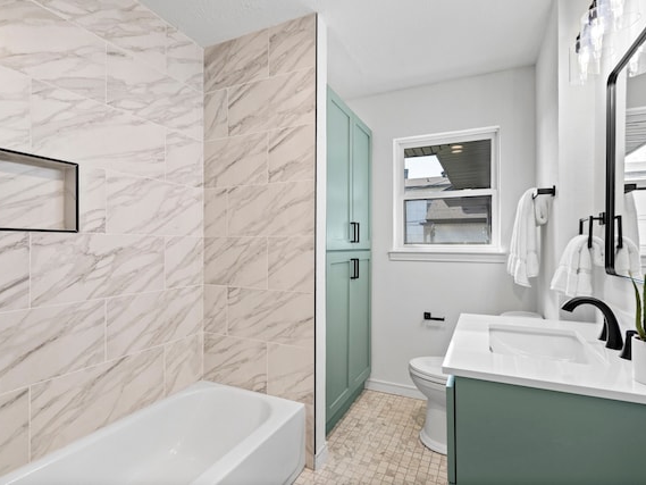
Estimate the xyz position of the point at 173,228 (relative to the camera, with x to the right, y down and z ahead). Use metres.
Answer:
(-0.83, -0.08, 2.04)

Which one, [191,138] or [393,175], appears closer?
[191,138]

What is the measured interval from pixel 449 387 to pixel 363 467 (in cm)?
117

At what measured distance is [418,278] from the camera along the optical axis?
276 centimetres

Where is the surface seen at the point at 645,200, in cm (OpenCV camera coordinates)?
(100, -13, 110)

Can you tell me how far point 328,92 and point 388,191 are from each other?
1005 mm

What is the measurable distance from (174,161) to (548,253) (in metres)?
2.16

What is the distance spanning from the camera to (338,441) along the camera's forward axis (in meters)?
2.18

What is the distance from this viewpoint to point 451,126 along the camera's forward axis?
268 cm

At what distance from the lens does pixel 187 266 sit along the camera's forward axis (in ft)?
7.03

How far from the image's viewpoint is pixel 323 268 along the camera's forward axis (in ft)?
6.50

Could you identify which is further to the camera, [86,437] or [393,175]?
[393,175]

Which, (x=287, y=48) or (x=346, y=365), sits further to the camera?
(x=346, y=365)

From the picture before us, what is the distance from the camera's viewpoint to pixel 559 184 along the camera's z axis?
1.73 m

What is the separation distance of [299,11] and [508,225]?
1895 millimetres

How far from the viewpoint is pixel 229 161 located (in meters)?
2.16

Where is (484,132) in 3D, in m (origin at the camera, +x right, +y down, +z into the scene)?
(1.17, -0.80, 2.62)

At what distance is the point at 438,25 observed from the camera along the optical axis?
6.66ft

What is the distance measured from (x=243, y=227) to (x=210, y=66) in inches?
40.2

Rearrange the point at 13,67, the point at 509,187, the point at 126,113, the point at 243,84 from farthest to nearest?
the point at 509,187, the point at 243,84, the point at 126,113, the point at 13,67

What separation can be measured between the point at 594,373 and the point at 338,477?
54.2 inches

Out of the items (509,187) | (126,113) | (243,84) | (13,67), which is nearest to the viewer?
(13,67)

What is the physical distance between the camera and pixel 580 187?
1657mm
